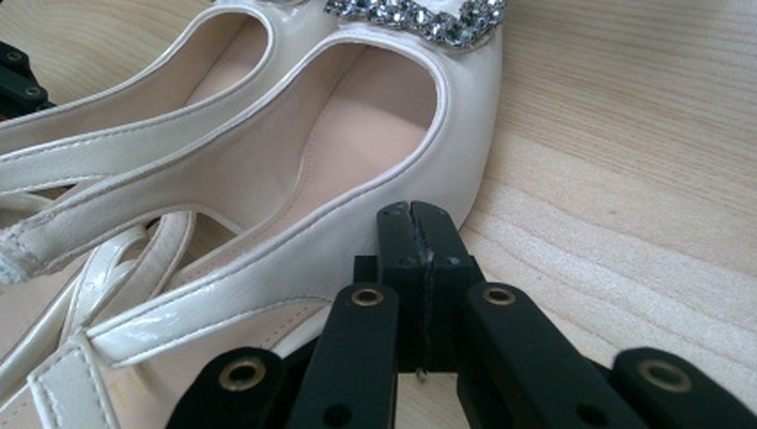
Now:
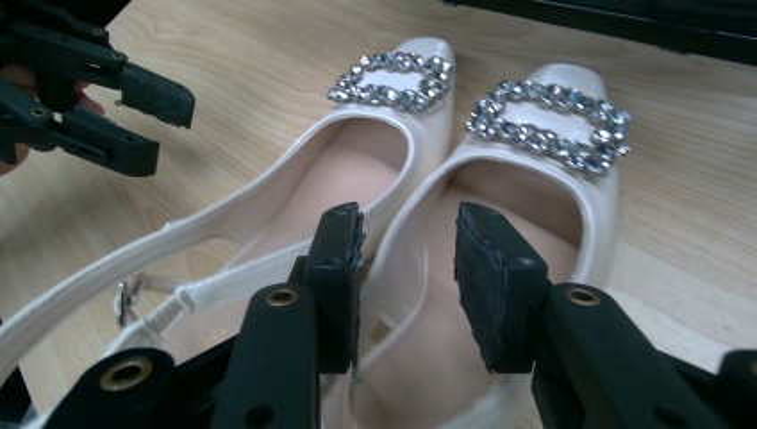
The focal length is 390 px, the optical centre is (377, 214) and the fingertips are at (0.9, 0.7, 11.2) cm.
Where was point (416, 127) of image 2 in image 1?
[279, 16]
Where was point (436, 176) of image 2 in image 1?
[299, 67]
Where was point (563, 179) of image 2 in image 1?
[419, 55]
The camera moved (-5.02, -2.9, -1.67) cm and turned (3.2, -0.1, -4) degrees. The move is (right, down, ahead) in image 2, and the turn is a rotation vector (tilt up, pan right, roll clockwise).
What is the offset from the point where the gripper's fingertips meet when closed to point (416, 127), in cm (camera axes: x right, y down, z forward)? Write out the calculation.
Match in image 1: (279, 16)
Lens distortion: small
With the camera's turn undone = (279, 16) rotated by (-3.2, 0.1, 4) degrees = (295, 37)
Parallax in x = 295 − 416 = -121 px
Pixels from centre = 295 − 377 = -82 px
Depth = (focal length × move right − pixels from centre × move ahead) / parallax = (390 × (-5.02) − (-82) × (-1.67)) / (-121) = (-1957.8 − 136.94) / (-121) = -2094.74 / (-121) = 17.3 cm
Right of the camera = (x − centre x) × depth / focal length = (416 − 377) × 17.3 / 390 = 1.7 cm
Down from the camera = (y − centre y) × depth / focal length = (127 − 214) × 17.3 / 390 = -3.9 cm
From the fingertips = (right, down, depth) − fingertips = (1.7, -3.9, 17.3) − (0.9, 0.7, 11.2) = (0.8, -4.6, 6.1) cm
Between the fingers? no
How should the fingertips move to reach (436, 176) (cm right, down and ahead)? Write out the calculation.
Match in image 1: (299, 67)
Lens distortion: small
With the camera's turn undone = (299, 67) rotated by (-3.2, 0.1, 4) degrees = (311, 87)
Parallax in x = 311 − 436 = -125 px
Pixels from centre = 311 − 377 = -66 px
Depth = (focal length × move right − pixels from centre × move ahead) / parallax = (390 × (-5.02) − (-66) × (-1.67)) / (-125) = (-1957.8 − 110.22) / (-125) = -2068.02 / (-125) = 16.5 cm
Right of the camera = (x − centre x) × depth / focal length = (436 − 377) × 16.5 / 390 = 2.5 cm
Down from the camera = (y − centre y) × depth / focal length = (176 − 214) × 16.5 / 390 = -1.6 cm
From the fingertips = (right, down, depth) − fingertips = (2.5, -1.6, 16.5) − (0.9, 0.7, 11.2) = (1.6, -2.3, 5.3) cm
Between the fingers? no
